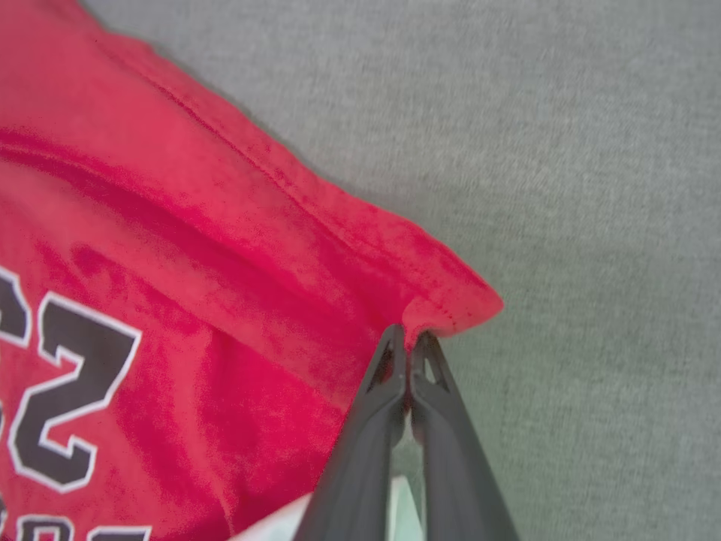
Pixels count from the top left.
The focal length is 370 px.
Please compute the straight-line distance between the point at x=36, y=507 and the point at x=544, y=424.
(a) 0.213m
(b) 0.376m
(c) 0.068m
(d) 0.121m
a

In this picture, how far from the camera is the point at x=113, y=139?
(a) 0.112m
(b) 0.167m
b

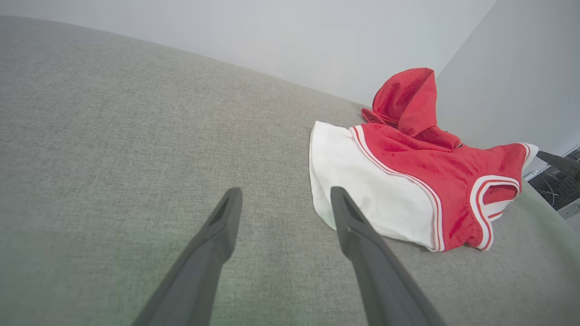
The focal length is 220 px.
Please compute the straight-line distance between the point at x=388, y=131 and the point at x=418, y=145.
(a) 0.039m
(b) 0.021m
a

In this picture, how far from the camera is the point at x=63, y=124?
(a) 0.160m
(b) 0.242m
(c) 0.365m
a

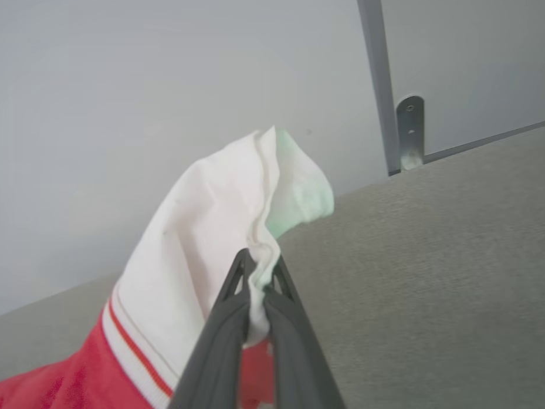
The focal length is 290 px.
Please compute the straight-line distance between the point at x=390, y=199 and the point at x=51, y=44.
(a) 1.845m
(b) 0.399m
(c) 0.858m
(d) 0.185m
b

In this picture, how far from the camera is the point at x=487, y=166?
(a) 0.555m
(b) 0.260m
b

